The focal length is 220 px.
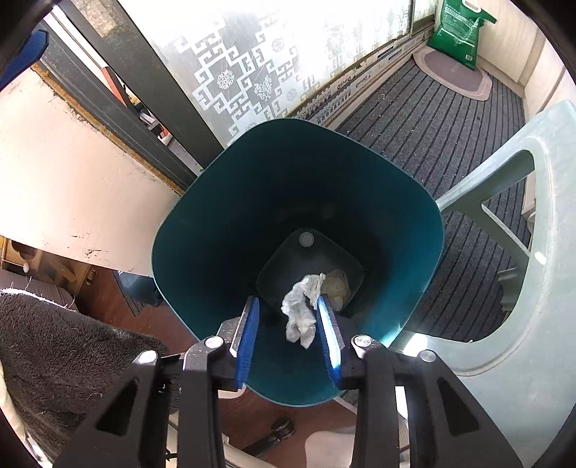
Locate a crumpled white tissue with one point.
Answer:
(301, 311)

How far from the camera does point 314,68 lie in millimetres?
338

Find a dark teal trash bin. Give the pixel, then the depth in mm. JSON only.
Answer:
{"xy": [202, 230], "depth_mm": 245}

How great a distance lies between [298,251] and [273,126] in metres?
0.280

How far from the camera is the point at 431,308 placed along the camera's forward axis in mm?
380

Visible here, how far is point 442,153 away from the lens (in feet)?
1.482

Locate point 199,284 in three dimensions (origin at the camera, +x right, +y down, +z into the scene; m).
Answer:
(-0.105, 0.050, 0.247)

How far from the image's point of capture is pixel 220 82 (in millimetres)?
232

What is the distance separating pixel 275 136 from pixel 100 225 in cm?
22.2

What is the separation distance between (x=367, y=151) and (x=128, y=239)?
0.287 metres

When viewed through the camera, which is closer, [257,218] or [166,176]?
[166,176]

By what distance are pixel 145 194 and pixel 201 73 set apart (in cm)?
16.7

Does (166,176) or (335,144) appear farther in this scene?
(166,176)

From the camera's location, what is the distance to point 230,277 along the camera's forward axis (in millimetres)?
348

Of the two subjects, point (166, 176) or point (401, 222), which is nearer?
point (401, 222)

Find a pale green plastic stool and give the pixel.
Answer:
(522, 223)

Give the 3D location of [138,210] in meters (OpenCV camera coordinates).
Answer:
(-0.178, -0.038, 0.217)

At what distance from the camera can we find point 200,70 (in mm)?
197

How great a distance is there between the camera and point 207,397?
0.050 m

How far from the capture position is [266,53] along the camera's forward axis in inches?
9.56
